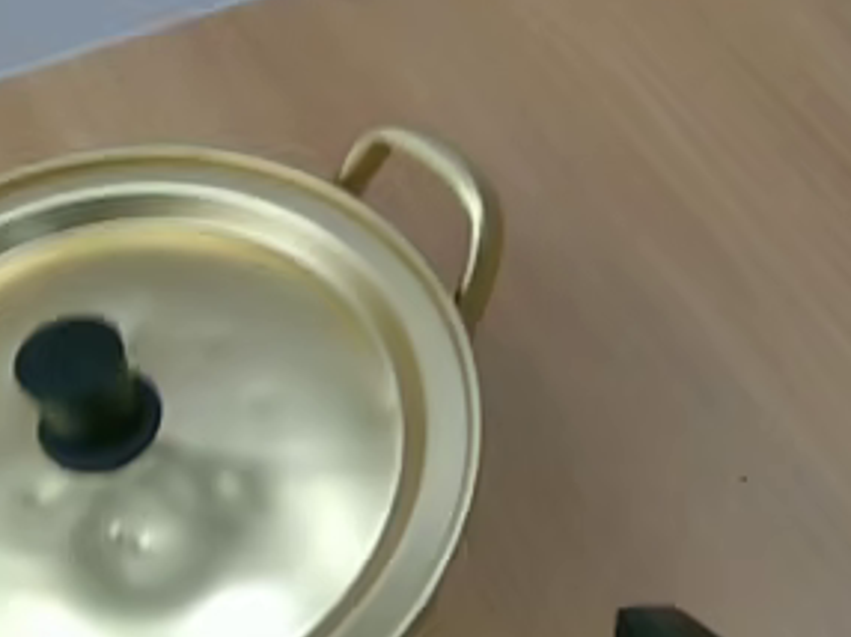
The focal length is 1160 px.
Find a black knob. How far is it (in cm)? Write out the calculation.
Position in the image: (84, 391)
Edge pixels: (63, 320), (117, 469)
Size in pixels = √((117 − 63)² + (469 − 320)²) = 158 px
True size ≈ 3.3 cm
Depth = focal length × true size ÷ size in pixels = 1160 × 3.3 ÷ 158 = 24.2 cm
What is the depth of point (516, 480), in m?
0.330
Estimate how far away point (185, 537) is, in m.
0.241
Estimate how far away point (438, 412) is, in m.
0.259
